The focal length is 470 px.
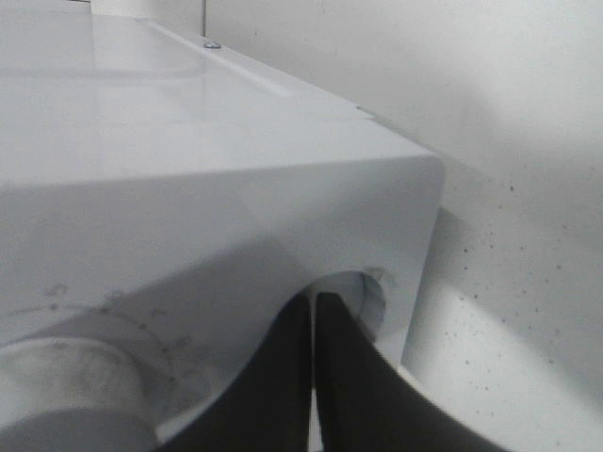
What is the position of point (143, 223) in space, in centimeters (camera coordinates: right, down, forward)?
(-2.9, 0.3, 8.6)

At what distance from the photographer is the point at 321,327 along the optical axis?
0.101 metres

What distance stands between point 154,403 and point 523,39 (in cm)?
11.8

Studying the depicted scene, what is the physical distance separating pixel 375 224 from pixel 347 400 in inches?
2.07

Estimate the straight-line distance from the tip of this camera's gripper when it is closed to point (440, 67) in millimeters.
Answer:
91

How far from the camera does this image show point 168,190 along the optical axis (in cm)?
8.7

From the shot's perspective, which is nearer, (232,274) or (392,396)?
(392,396)

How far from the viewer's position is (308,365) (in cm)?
10.5

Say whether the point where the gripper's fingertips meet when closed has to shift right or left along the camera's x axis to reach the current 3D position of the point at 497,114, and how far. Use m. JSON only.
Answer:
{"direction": "right", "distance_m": 0.046}

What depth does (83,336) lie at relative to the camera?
0.278 feet

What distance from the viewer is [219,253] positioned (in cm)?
9.6

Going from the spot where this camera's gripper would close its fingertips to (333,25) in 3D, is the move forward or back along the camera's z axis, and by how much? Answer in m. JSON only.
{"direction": "forward", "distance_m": 0.073}

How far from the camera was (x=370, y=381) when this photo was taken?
0.260 feet

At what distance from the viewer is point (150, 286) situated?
0.090m

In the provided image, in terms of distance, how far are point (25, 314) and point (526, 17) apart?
0.123 metres

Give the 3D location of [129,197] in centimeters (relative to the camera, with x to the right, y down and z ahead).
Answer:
(-3.0, -0.2, 8.3)

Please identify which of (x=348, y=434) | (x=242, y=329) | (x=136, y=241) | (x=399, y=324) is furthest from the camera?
(x=399, y=324)

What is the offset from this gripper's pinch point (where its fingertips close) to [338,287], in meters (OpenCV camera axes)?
(0.005, -0.019, 0.005)

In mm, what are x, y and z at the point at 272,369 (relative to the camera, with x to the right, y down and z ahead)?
(-5, 28, 83)

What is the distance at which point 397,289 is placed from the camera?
0.133 meters

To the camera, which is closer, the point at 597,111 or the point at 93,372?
the point at 93,372

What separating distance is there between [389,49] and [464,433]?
12.7 cm

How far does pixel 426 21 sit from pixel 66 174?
111 millimetres

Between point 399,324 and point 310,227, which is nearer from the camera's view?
point 310,227

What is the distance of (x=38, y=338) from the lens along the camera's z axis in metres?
0.081

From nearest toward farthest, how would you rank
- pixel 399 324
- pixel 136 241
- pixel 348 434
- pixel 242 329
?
pixel 348 434
pixel 136 241
pixel 242 329
pixel 399 324
